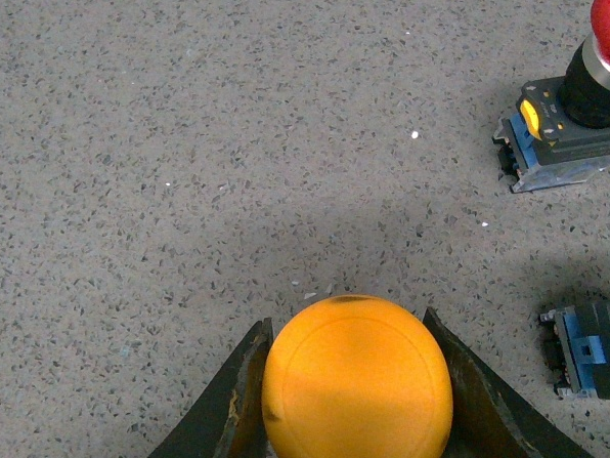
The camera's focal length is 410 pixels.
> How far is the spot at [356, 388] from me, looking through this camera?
75 millimetres
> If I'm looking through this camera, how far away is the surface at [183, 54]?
213 millimetres
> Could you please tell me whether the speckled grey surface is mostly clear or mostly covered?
The speckled grey surface is mostly clear.
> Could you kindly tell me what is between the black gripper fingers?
A smooth, round orange object
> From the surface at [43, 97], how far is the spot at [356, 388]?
216 millimetres
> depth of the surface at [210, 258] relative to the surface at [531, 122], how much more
26 millimetres
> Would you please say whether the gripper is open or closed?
The gripper is closed around something.
